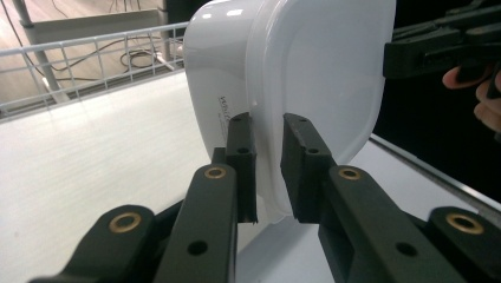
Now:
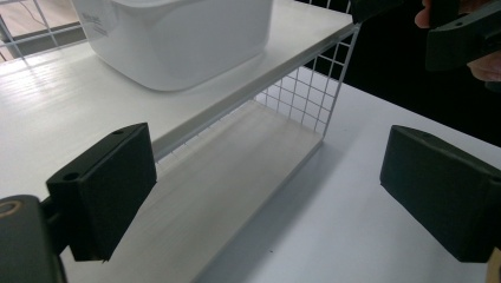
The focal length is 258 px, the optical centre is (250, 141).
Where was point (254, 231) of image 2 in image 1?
[247, 259]
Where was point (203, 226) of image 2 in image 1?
hidden
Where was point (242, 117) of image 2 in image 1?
hidden
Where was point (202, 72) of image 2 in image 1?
hidden
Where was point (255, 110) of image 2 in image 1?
hidden
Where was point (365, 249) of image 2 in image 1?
out of view
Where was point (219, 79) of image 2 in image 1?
hidden
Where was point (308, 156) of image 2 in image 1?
hidden
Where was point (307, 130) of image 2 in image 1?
hidden
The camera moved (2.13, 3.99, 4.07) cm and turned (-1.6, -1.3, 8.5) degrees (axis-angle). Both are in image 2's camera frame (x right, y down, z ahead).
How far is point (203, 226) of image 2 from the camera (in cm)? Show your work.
Match in image 1: hidden, so can't triangulate
Estimated depth ≈ 29.7 cm
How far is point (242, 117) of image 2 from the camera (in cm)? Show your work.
Match in image 1: hidden, so can't triangulate
Estimated depth ≈ 44.8 cm
